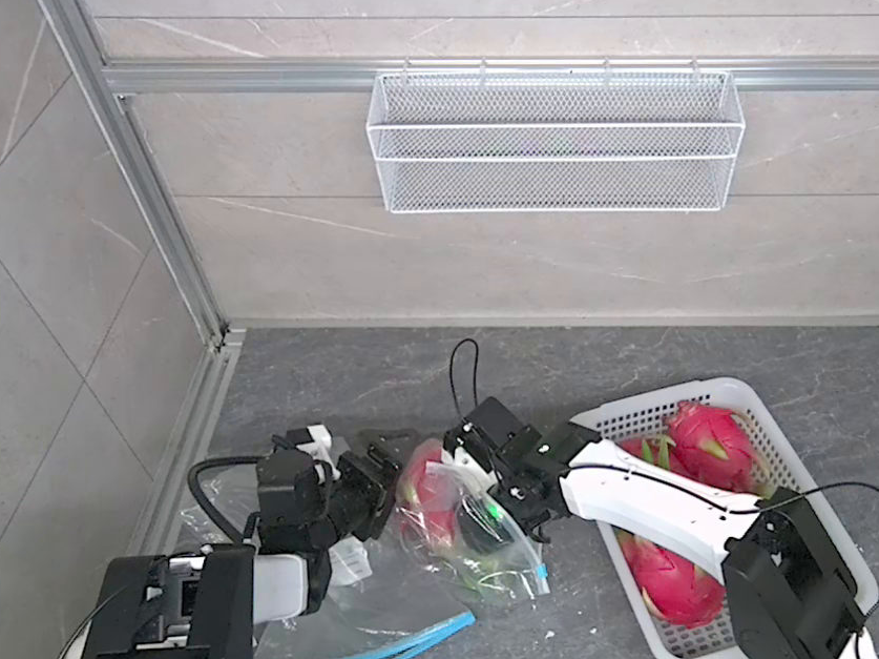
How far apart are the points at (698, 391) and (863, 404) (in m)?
0.298
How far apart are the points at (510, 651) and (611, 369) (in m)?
0.462
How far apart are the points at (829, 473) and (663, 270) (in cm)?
39.1
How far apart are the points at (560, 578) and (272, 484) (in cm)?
38.1
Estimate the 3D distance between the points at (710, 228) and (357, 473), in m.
0.629
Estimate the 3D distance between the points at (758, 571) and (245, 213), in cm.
89.0
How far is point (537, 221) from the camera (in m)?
1.118
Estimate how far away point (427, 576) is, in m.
0.936
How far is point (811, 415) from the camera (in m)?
1.113
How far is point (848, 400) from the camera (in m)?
1.138
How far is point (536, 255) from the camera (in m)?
1.169
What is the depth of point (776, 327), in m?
1.238
